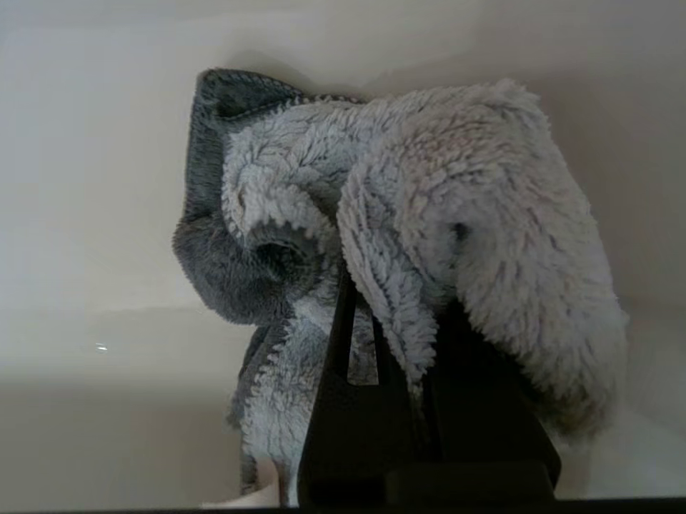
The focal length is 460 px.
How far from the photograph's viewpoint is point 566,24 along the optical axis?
118mm

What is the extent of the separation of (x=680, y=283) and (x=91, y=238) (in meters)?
0.190

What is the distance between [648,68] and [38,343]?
0.743 ft

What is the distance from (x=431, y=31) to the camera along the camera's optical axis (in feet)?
0.417

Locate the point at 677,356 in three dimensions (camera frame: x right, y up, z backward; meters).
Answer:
(0.094, -0.028, -0.124)

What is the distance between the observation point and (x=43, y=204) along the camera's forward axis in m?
0.167

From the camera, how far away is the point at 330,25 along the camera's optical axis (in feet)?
0.438

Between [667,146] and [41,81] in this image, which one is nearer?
[667,146]

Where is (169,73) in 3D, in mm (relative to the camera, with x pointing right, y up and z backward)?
(-54, 58, -146)

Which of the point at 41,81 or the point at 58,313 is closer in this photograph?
the point at 41,81

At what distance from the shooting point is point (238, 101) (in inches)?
4.92

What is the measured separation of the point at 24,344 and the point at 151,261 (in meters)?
0.071

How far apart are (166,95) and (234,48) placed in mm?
27

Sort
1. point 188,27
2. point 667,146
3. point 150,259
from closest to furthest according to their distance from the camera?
point 667,146
point 188,27
point 150,259

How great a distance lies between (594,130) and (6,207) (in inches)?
7.78

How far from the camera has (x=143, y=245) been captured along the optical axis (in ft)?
0.541

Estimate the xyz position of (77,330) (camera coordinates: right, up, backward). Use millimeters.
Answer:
(-101, -28, -179)

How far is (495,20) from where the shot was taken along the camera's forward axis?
4.80 inches

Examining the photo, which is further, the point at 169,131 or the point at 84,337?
the point at 84,337

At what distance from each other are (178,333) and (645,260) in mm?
154

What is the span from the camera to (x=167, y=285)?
168mm

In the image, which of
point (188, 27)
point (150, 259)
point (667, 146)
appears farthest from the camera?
point (150, 259)

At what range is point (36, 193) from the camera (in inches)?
6.55
